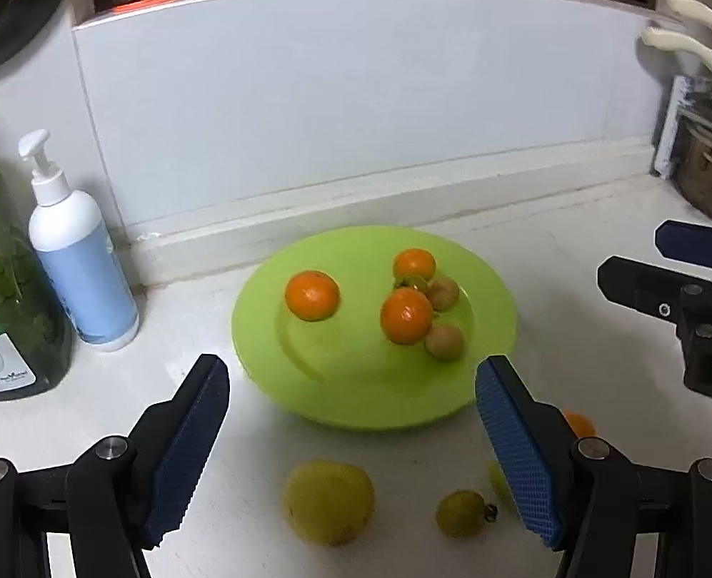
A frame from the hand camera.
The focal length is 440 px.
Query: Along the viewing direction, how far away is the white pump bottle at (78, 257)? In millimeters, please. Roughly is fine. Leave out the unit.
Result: 263
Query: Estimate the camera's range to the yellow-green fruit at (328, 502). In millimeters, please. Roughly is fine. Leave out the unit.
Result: 198
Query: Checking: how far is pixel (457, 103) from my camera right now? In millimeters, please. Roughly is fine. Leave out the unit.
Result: 400
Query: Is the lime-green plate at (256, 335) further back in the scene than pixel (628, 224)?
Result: no
